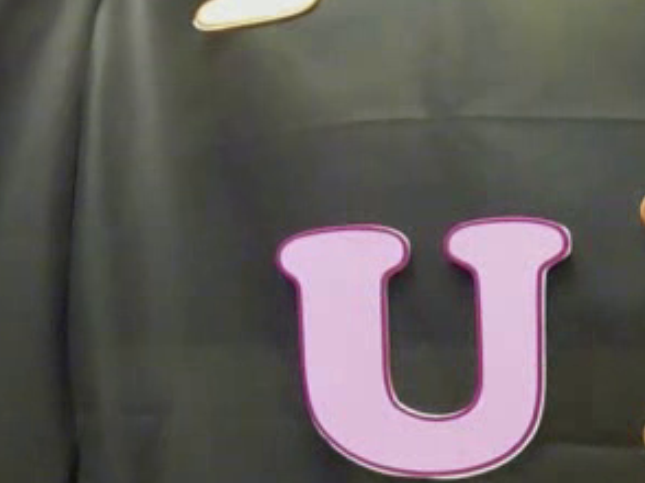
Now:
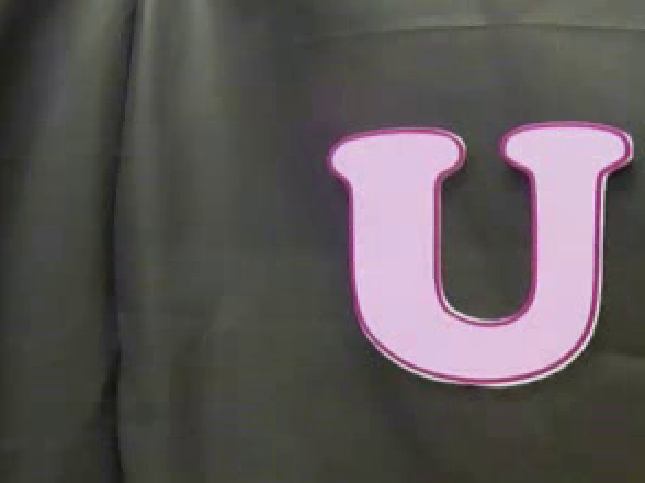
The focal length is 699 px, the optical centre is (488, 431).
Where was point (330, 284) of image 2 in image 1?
[283, 382]
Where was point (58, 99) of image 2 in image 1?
[10, 191]
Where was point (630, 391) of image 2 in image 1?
[577, 477]
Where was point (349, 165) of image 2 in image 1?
[298, 264]
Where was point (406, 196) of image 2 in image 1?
[354, 295]
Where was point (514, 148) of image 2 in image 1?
[456, 245]
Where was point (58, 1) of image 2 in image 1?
[8, 87]
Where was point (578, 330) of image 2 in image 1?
[524, 422]
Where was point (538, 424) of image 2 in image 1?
out of view
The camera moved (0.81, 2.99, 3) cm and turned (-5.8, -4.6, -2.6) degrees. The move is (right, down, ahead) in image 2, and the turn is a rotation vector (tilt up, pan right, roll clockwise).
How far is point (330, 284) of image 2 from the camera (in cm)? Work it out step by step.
In image 1: (283, 382)
Lens distortion: too large to triangulate
Estimated depth: about 71.7 cm
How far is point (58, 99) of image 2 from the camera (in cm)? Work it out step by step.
In image 1: (10, 191)
Lens distortion: too large to triangulate
Estimated depth: about 65.6 cm
